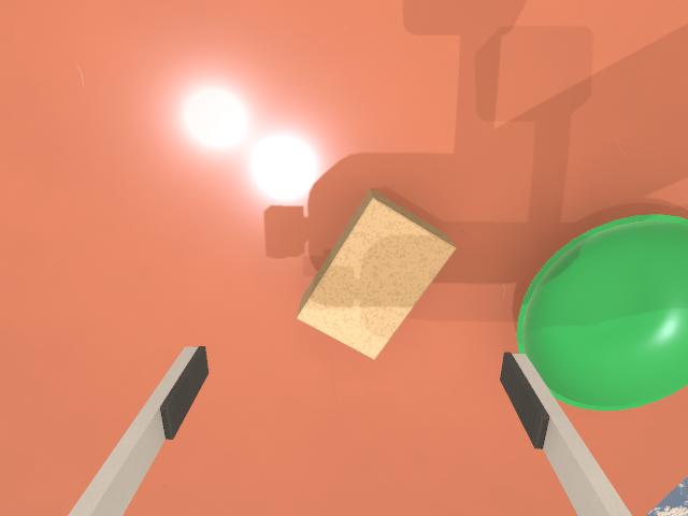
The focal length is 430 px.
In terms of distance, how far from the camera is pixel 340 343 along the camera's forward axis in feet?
0.813

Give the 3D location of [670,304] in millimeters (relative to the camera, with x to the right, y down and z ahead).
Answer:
(177, 25, 231)

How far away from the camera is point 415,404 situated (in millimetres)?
262

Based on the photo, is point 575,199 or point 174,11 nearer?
point 174,11

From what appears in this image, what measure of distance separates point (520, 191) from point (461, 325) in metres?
0.080

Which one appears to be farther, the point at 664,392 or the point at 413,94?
the point at 664,392

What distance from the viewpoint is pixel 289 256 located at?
230mm

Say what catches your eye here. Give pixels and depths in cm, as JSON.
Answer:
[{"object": "box", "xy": [374, 275], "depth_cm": 20.6}, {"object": "bowl", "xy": [612, 315], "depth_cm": 23.5}]

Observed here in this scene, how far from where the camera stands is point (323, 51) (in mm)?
196

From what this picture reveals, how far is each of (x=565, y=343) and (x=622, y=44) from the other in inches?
6.02

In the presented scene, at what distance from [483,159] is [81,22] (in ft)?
0.650

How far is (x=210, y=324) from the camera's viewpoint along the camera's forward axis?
24.5 cm

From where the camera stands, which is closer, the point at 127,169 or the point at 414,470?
the point at 127,169

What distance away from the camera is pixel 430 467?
27.8 cm

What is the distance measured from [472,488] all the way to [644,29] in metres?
0.277

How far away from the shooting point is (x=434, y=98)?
0.202m

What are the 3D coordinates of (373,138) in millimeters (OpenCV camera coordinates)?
(14, -59, 209)

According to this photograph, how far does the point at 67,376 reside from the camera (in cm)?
25.8
